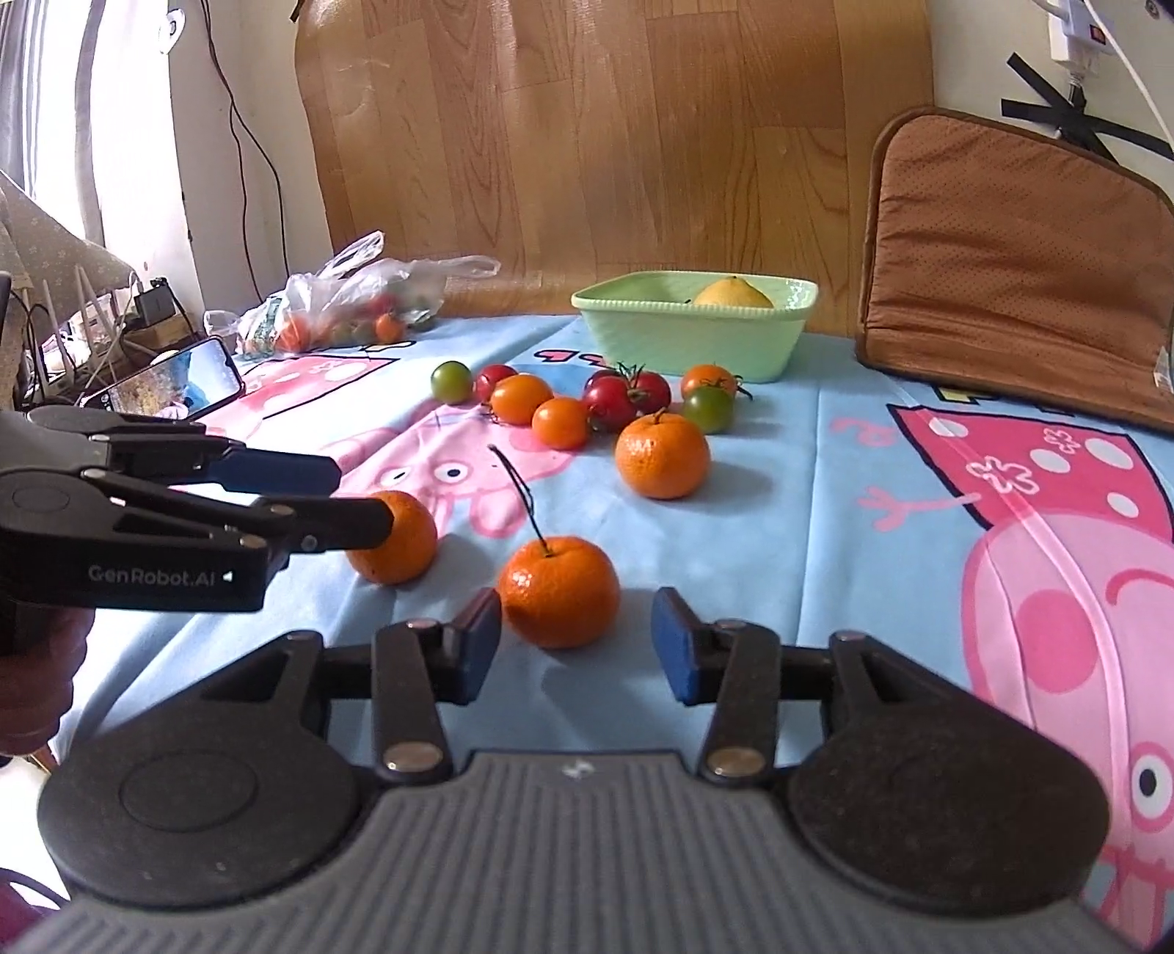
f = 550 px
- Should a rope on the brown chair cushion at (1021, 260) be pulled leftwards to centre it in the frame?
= yes
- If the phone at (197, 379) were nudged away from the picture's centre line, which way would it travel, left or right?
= left
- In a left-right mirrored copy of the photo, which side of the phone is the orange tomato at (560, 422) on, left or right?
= left
